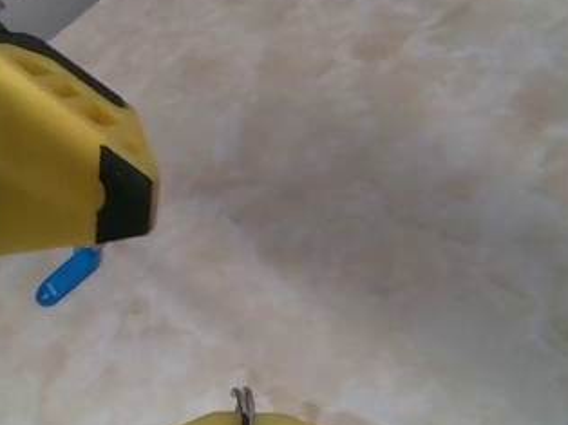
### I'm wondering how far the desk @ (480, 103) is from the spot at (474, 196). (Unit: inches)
2.8 inches

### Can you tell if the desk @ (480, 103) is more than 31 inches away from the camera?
No

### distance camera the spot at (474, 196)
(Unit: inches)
14.8 inches

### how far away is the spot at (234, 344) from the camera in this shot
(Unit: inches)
14.5 inches

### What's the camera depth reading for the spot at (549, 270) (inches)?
13.2 inches

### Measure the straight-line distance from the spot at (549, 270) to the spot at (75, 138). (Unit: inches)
9.7 inches

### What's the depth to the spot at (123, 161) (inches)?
6.2 inches

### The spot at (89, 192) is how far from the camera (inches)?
6.5 inches

